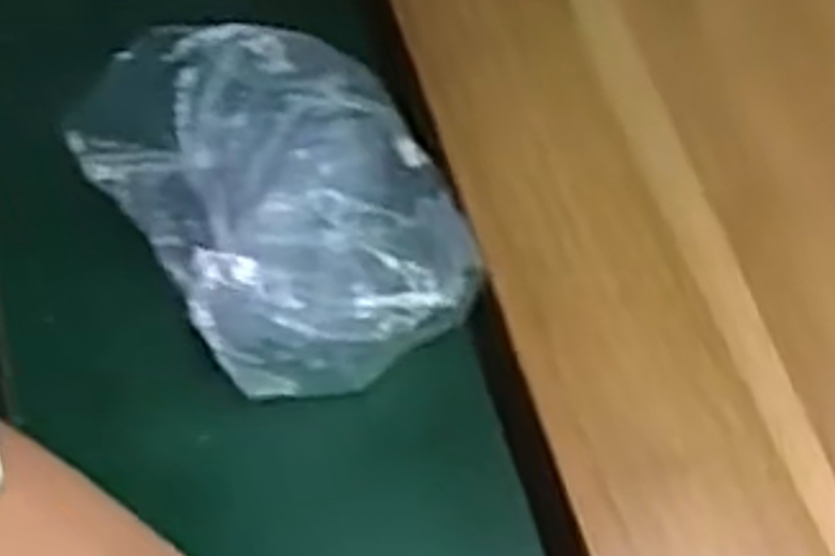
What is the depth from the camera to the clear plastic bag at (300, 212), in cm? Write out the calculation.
Edges: (147, 34), (388, 374)
Real span across the line of sight ≈ 15.4 cm
Apparent span = √((388 - 147)² + (374 - 34)²) = 417 px
Focal length ≈ 1480 px
Depth = focal length · real span / apparent span = 1480 · 15.4 / 417 = 54.7 cm
